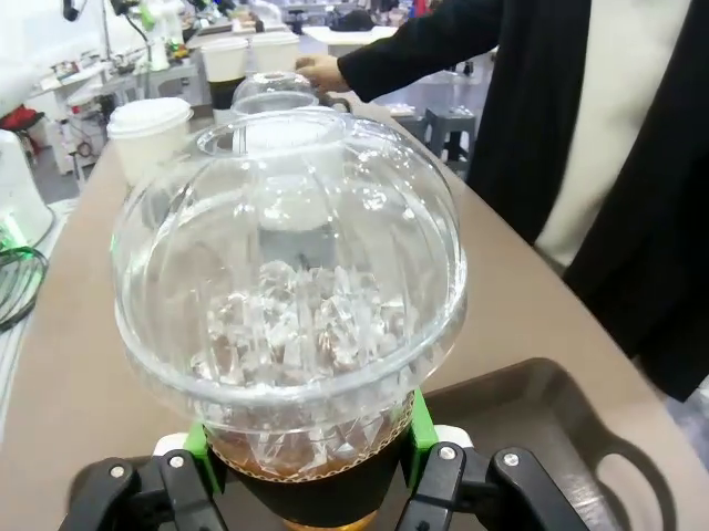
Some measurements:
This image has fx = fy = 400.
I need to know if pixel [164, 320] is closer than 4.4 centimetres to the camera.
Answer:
no
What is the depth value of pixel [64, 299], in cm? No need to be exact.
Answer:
37 centimetres
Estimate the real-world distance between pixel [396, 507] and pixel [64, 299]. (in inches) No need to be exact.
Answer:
16 inches
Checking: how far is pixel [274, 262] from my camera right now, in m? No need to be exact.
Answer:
0.07 metres
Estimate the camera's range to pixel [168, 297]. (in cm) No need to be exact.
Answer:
7 centimetres
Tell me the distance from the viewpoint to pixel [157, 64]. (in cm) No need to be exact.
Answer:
190 centimetres
